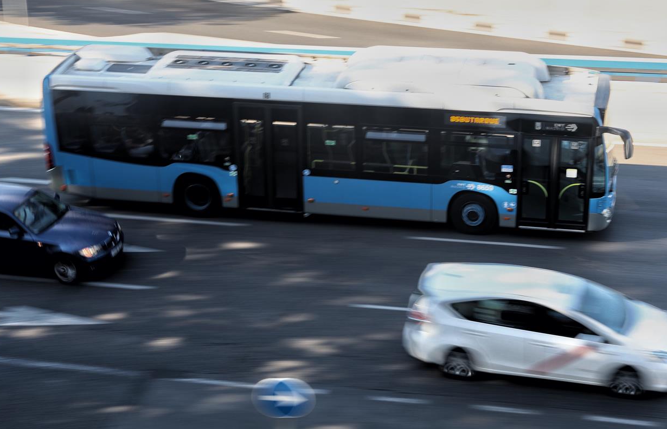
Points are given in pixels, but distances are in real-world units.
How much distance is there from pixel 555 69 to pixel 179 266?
8646 mm

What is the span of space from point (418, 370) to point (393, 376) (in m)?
0.40

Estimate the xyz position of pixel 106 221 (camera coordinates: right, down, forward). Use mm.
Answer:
(-4072, 122, 16019)

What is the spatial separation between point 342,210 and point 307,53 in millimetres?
13675

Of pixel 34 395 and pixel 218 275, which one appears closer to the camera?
pixel 34 395

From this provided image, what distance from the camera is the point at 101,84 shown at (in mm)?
18194

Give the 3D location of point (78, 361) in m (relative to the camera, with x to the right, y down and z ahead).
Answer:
(-3.67, 2.11, 12.86)

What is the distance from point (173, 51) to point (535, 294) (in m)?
11.1

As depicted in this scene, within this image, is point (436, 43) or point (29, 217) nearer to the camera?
point (29, 217)

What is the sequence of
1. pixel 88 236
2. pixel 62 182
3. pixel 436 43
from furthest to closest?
pixel 436 43 > pixel 62 182 > pixel 88 236

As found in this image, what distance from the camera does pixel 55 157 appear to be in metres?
18.9

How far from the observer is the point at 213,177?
18164 mm

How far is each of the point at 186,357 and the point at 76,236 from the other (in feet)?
12.2

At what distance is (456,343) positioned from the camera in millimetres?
12056

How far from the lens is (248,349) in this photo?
13150mm

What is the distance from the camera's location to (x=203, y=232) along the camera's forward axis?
17.7 m

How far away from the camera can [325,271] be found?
15.8 m

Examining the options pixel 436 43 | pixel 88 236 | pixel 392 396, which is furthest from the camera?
pixel 436 43

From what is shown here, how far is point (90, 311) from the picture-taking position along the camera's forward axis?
47.2 ft

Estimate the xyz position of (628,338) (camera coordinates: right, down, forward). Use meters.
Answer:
(3.82, 1.61, 11.69)

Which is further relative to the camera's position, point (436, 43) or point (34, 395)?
point (436, 43)

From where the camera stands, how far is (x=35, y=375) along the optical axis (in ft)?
41.1

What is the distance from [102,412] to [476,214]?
844 centimetres
